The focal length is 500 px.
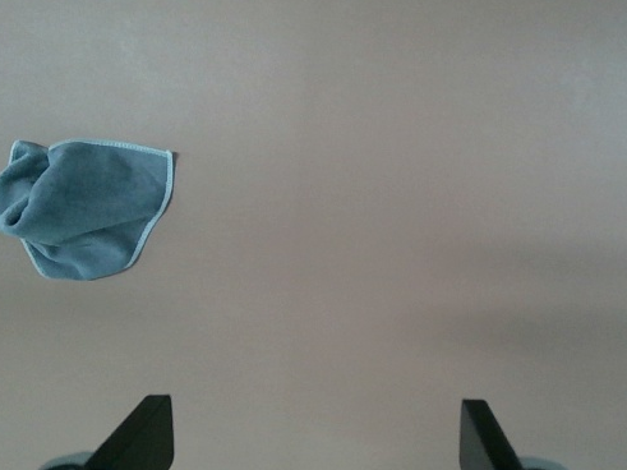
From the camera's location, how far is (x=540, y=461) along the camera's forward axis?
591 mm

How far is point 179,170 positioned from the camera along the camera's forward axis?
1.866 feet

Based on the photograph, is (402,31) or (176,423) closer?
(402,31)

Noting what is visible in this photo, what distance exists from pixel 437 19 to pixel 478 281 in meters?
0.291

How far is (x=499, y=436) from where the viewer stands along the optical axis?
0.397 ft

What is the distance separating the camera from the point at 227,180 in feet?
1.852

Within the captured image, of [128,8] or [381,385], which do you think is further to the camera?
[381,385]

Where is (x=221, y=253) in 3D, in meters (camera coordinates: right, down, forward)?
(-0.105, 0.021, 0.581)

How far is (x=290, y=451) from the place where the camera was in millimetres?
621

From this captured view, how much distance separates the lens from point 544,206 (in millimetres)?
533

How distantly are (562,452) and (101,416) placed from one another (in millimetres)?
573

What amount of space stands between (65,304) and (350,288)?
34.0cm

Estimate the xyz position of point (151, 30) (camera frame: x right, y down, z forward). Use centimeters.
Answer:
(-17.3, -22.0, 54.0)

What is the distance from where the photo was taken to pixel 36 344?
0.624m

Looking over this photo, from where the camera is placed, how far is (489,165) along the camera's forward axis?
1.740 feet

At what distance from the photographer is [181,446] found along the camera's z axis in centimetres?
63.3

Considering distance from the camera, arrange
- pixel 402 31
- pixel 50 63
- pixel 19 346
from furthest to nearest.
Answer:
pixel 19 346 → pixel 50 63 → pixel 402 31

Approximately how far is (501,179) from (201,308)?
1.233ft

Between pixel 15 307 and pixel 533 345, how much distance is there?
61.7cm

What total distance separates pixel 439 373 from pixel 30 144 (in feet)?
1.766

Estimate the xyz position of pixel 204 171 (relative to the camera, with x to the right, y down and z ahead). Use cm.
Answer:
(-12.1, -7.1, 56.6)

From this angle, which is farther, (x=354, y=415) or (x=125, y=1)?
(x=354, y=415)

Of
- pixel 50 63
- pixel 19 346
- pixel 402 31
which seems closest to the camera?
pixel 402 31
